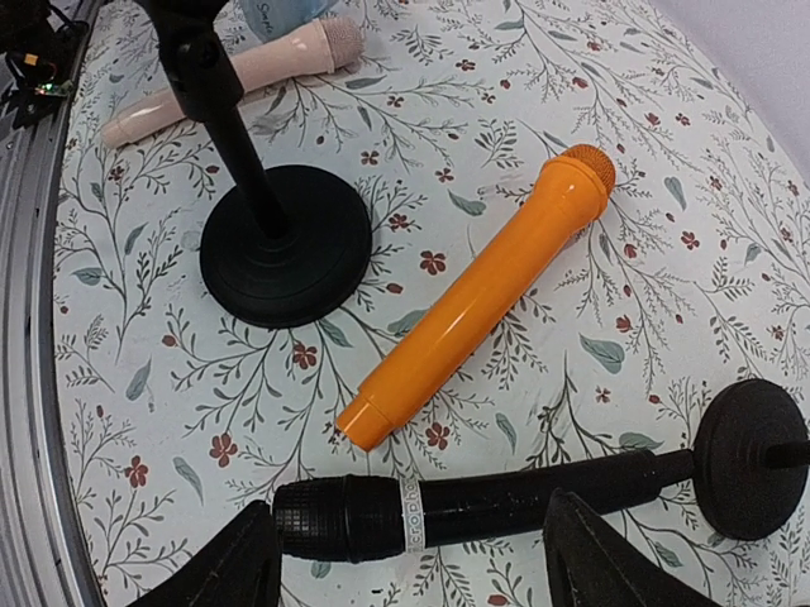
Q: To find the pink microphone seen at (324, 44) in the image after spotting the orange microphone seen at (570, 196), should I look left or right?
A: Left
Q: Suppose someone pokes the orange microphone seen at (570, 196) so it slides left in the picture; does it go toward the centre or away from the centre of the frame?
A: Toward the centre
